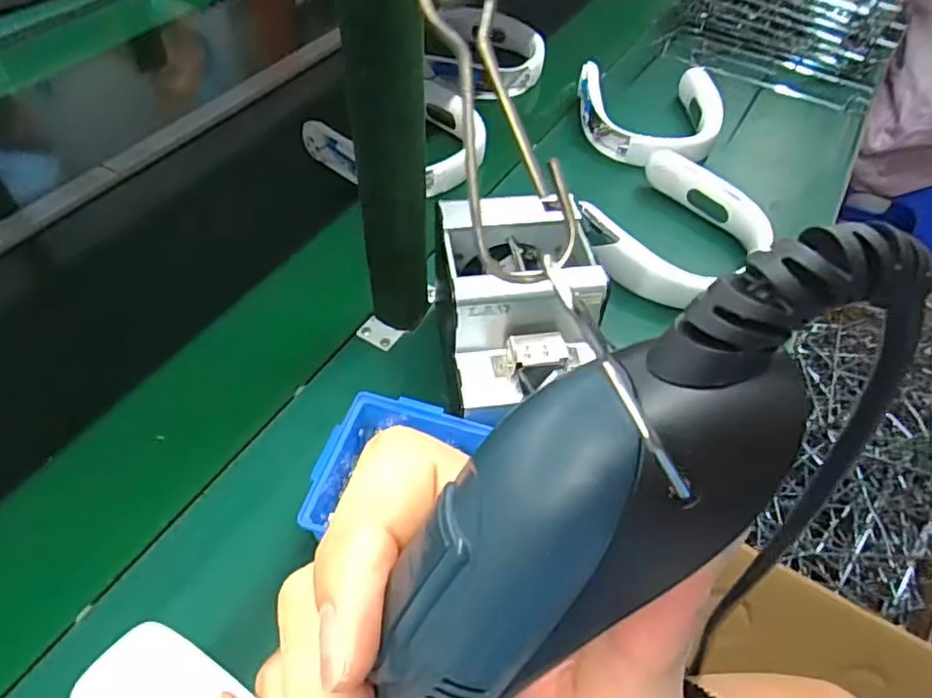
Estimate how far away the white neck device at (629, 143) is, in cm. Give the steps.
Edge pixels: (579, 114), (723, 114)
Physical size ≈ 20.7 cm
Size in the image = 723 - 579 = 144 px
Focal length ≈ 620 px
Distance = focal length × physical size / size in the image = 620 × 20.7 / 144 = 89.1 cm
